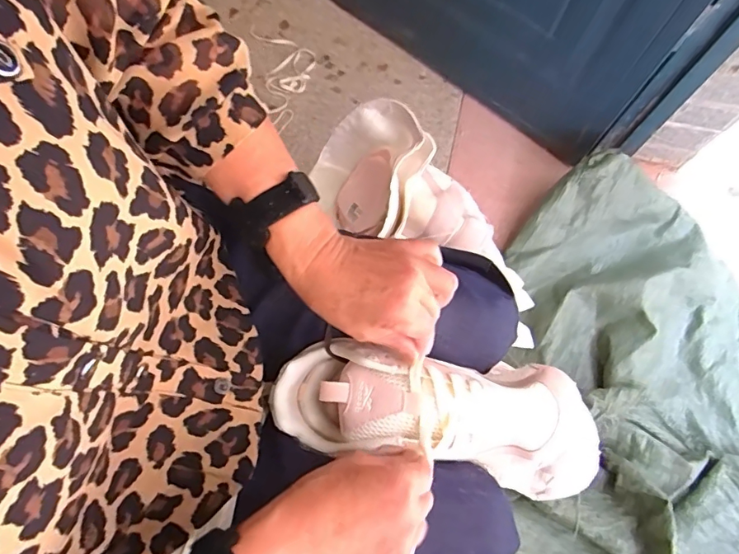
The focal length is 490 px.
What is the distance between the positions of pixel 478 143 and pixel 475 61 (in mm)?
168

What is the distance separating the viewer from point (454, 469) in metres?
0.40

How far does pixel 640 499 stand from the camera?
783 mm

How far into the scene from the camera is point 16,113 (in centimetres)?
17.6

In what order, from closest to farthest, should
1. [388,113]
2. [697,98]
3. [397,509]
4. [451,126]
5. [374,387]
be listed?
[397,509] < [374,387] < [388,113] < [697,98] < [451,126]

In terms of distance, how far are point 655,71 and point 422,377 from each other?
76.7 cm

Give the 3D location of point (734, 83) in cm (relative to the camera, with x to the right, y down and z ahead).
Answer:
(63.8, -33.8, 85.4)

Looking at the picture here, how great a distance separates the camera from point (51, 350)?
7.74 inches

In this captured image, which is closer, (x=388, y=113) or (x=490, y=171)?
(x=388, y=113)

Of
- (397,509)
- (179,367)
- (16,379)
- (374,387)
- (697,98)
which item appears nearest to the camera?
(16,379)

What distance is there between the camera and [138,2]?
0.870ft

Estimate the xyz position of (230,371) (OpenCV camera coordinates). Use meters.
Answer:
(-0.103, 0.070, 0.363)

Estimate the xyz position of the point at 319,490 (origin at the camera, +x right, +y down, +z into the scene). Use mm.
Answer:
(-31, 130, 299)

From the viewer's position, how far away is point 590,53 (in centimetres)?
87.9

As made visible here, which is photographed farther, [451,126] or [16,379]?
[451,126]

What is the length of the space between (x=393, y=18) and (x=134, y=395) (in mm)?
1045

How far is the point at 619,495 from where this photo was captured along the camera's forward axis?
31.76 inches

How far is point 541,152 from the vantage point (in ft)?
3.51

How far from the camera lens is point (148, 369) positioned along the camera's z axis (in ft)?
1.02

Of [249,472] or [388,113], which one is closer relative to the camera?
[249,472]

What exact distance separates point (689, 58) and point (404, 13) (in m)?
0.56

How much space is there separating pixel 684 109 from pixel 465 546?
0.93 metres

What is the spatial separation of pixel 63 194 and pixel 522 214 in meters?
0.97
